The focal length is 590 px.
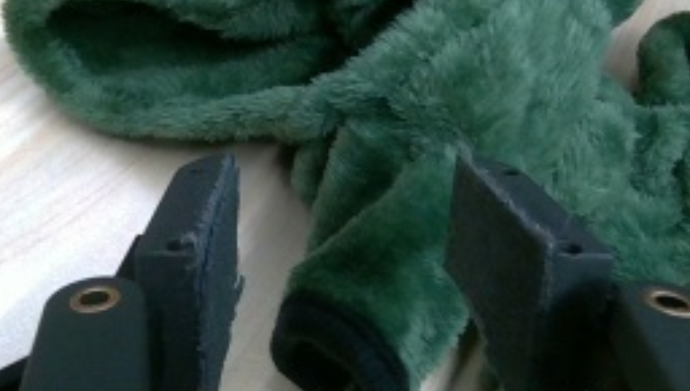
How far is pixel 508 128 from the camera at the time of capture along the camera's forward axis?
0.501 ft

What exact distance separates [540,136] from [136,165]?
122mm

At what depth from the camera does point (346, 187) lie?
0.510 feet

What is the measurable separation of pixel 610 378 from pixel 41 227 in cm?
15.4

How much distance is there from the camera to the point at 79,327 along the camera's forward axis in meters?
0.061

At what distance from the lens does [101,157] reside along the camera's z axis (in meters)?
0.183

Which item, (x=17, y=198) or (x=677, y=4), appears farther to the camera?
(x=677, y=4)

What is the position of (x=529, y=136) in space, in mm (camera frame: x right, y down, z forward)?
(48, -16, 159)

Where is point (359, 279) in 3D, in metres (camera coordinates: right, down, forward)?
(0.003, 0.017, 0.123)

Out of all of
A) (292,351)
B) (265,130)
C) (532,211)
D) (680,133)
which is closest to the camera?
(532,211)

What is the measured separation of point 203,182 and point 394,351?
53 millimetres

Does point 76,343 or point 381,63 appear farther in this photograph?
point 381,63

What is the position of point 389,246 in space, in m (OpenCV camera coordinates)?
(0.009, 0.010, 0.124)

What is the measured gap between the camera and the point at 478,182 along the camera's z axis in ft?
0.304

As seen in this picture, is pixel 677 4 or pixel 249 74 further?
pixel 677 4

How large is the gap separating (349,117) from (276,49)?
5.4 centimetres

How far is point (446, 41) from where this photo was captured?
150 millimetres

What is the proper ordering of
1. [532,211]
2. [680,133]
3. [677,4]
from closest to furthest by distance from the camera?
[532,211] < [680,133] < [677,4]

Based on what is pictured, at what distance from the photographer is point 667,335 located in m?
0.066

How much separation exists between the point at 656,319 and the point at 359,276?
63mm

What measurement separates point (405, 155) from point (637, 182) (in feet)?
0.321

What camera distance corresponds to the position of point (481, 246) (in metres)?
0.092

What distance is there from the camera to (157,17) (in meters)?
0.188
